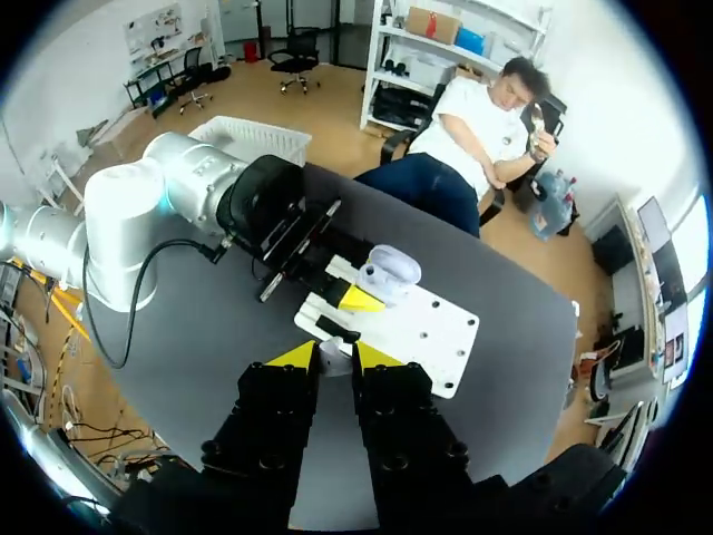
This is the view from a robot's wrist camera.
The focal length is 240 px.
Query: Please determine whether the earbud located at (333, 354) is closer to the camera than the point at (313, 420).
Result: yes
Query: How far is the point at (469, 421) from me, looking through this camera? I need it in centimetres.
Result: 29.6 centimetres
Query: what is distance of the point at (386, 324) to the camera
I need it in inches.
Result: 14.5 inches
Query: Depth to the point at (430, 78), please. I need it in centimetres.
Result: 123.7 centimetres
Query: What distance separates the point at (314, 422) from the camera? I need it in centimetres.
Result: 29.4 centimetres
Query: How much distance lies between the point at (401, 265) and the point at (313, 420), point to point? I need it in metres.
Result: 0.275 metres
